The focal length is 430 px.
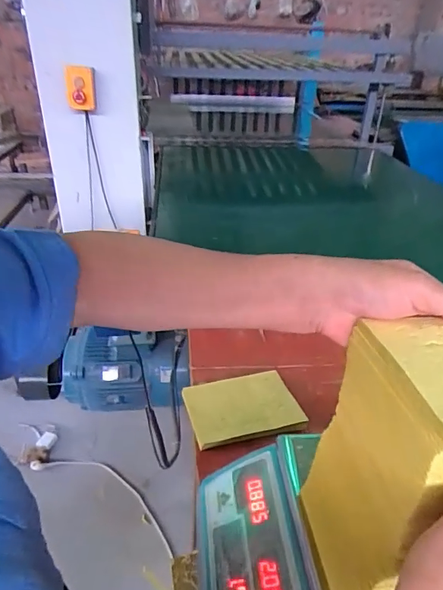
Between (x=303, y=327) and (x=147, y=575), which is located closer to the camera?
(x=303, y=327)

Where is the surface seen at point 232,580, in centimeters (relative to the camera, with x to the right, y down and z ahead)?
(1.0, 27.1, 40.8)

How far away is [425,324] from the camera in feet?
1.038

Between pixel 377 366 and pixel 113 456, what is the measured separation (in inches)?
57.13

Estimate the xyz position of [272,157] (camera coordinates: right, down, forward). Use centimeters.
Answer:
(24.9, -67.0, 209.2)

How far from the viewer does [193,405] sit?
0.644 metres

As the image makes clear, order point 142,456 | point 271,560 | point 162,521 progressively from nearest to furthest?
point 271,560 → point 162,521 → point 142,456

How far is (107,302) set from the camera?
1.206 feet

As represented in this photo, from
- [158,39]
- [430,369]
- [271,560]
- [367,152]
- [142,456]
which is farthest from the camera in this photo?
[367,152]

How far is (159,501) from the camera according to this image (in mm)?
1421

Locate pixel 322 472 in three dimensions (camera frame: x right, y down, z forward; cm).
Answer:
(9.1, 16.0, 38.8)

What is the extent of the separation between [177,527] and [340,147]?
178.8 cm

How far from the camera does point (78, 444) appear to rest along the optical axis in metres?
1.599

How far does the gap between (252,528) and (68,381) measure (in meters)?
1.162

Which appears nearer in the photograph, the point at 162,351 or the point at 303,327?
the point at 303,327

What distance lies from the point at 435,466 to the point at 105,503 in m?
1.438

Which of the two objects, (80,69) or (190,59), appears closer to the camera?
(80,69)

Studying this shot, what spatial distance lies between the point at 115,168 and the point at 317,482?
149.2 cm

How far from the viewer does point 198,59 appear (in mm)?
2472

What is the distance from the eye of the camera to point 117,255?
0.369 metres

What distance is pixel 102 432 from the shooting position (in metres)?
1.607

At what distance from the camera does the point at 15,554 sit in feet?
0.812

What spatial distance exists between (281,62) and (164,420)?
72.32 inches
